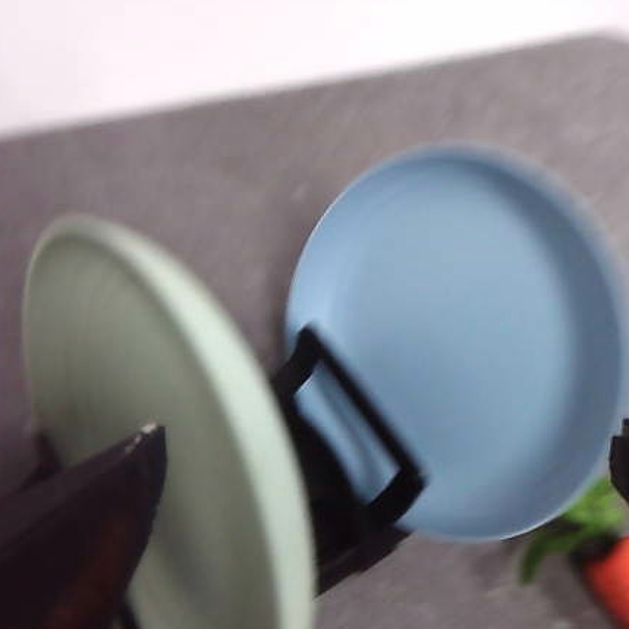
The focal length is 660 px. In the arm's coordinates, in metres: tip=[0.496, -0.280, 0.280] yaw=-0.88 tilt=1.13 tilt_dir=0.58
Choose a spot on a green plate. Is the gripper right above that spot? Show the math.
Green plate: pixel (134, 383)
Spot straight below the gripper: (318, 626)
Offset right in the image ≈ -0.075 m
Offset up in the image ≈ 0.079 m
Image right, in the arm's axes = (cos(yaw), sin(yaw)) = (cos(-0.88), sin(-0.88)) = (0.637, -0.771)
Image up, in the arm's axes = (-sin(yaw), cos(yaw)) = (0.771, 0.637)
Move = offset right × image right + offset up × image up = -0.075 × (0.637, -0.771) + 0.079 × (0.771, 0.637) = (0.013, 0.108) m
New position = tip + move = (0.496, -0.280) + (0.013, 0.108) = (0.509, -0.172) m
Length of the move = √(0.013² + 0.108²) = 0.109 m
Lined up (within 0.02 m)? 0.109 ≥ 0.02, so no
